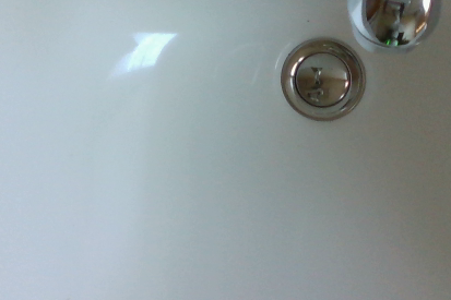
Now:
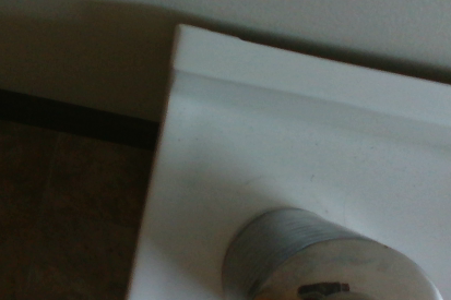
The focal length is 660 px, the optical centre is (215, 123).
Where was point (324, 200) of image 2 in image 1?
out of view
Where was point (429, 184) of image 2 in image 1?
out of view
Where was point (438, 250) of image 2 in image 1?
out of view
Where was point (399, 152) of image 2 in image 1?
out of view
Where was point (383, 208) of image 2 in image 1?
out of view
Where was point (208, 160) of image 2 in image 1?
out of view
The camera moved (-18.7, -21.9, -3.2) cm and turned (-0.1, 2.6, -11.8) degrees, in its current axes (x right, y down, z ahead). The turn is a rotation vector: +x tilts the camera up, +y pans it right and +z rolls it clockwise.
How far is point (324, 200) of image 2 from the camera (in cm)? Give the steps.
Same point in image 1: out of view, so can't triangulate
Depth by eye ≈ 31.8 cm
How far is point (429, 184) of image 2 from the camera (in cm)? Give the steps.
Same point in image 1: out of view, so can't triangulate
Depth by eye ≈ 32.0 cm
